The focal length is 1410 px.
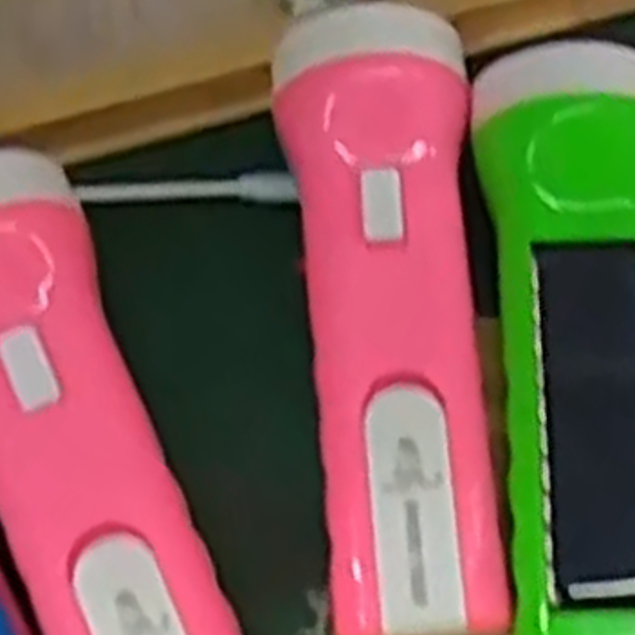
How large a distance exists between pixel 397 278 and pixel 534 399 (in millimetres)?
45

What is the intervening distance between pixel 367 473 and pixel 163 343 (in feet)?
0.316

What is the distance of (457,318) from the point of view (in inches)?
13.79

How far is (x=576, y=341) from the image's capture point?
343mm

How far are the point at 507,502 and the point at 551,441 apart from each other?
18 millimetres

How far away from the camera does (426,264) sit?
1.156 ft

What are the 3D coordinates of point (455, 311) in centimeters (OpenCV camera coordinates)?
(3.5, -0.2, 35.1)

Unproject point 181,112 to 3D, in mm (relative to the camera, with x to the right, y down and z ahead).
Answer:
(-39, -59, 407)

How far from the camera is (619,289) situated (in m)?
0.349

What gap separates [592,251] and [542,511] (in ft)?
0.225

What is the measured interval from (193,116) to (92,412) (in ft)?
0.336

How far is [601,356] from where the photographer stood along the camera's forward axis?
340 millimetres

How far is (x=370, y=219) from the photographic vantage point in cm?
35.3

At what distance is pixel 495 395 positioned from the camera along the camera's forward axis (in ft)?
1.136

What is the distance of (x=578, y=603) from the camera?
1.048 feet

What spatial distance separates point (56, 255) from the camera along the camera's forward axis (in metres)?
0.364

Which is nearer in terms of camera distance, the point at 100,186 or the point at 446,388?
the point at 446,388

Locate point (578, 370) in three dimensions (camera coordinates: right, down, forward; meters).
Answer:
(0.064, 0.013, 0.340)

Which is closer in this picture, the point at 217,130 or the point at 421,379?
the point at 421,379

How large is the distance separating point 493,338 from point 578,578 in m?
0.065
